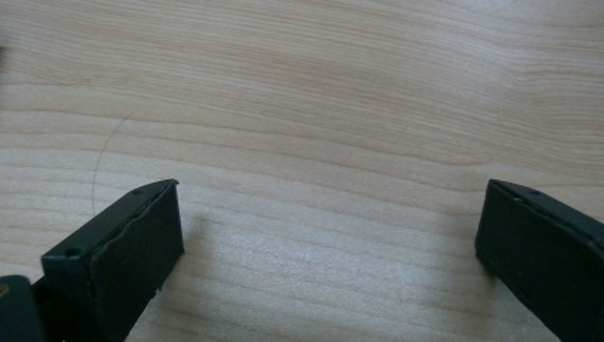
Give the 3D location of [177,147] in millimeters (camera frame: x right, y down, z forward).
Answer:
(-45, -8, 112)

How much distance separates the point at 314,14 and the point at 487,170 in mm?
100

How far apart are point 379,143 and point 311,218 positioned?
0.04 metres

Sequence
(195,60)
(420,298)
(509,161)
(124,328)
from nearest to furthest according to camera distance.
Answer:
(124,328)
(420,298)
(509,161)
(195,60)

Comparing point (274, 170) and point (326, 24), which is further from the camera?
point (326, 24)

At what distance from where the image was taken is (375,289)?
9.1 centimetres

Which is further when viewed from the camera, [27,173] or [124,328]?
[27,173]

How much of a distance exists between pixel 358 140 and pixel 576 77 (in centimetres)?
9.8

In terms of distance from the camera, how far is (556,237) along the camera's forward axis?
62mm

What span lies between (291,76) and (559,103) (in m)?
0.11

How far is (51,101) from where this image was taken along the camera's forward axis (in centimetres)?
12.2

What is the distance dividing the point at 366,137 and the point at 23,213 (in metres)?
0.12

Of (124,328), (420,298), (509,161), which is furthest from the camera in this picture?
(509,161)

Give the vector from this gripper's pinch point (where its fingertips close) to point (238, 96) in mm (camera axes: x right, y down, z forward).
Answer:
(-34, -36, 10)

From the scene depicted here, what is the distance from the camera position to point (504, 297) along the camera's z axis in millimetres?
91

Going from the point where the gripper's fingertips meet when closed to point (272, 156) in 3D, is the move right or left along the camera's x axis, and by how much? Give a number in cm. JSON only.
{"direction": "left", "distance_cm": 1.9}

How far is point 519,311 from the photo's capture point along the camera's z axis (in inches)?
3.50

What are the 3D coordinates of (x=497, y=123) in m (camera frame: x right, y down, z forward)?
(0.075, -0.018, 0.117)

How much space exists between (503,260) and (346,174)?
0.167 feet

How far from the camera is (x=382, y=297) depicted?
0.294 ft

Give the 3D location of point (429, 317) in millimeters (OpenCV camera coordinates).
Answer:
(36, 42, 88)

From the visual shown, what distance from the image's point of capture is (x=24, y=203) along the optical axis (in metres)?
0.10

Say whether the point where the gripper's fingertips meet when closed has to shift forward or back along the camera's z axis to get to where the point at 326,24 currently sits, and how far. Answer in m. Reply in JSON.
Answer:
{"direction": "forward", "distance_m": 0.028}

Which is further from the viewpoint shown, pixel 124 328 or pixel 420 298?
pixel 420 298

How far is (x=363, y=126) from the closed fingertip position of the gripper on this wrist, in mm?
28

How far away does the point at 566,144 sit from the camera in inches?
4.46

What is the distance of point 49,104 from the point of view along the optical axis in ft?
0.40
